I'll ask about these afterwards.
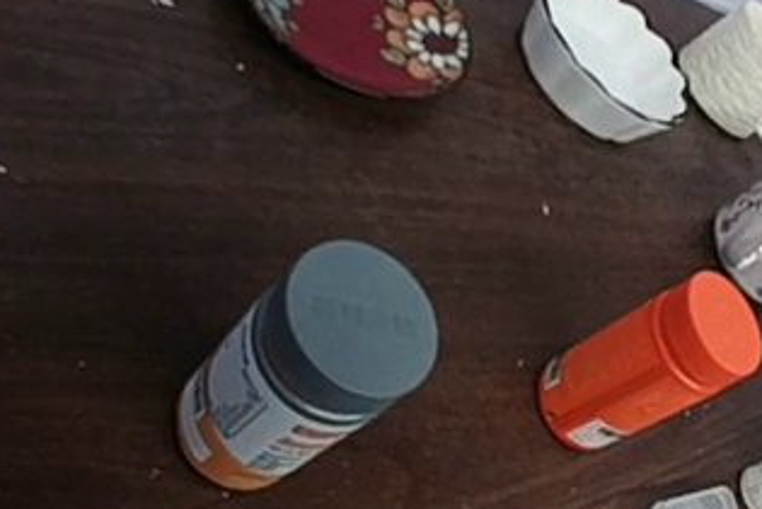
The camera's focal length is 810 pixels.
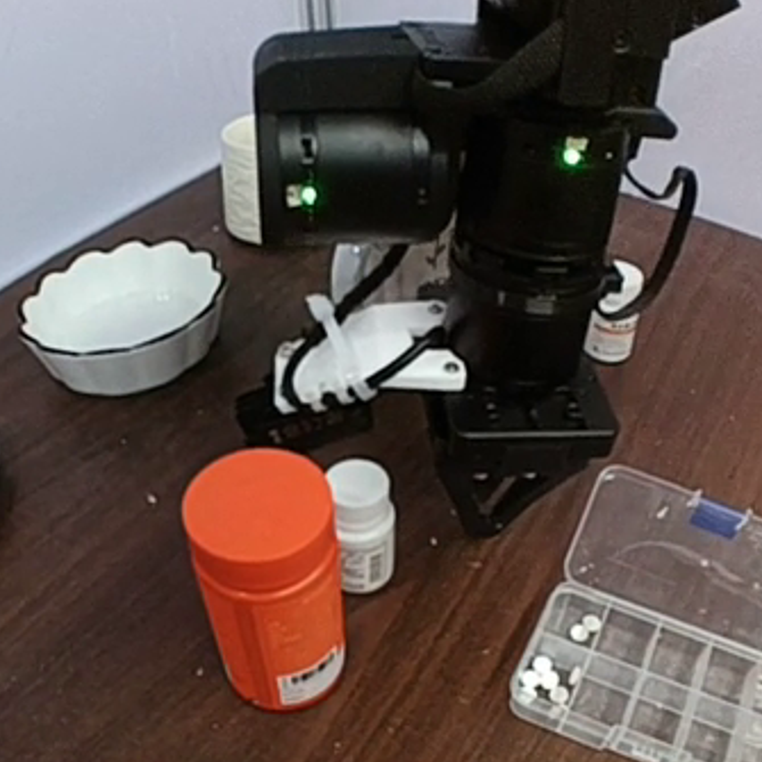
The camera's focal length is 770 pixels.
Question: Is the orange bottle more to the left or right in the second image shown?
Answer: left

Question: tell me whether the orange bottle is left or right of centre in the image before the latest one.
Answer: right

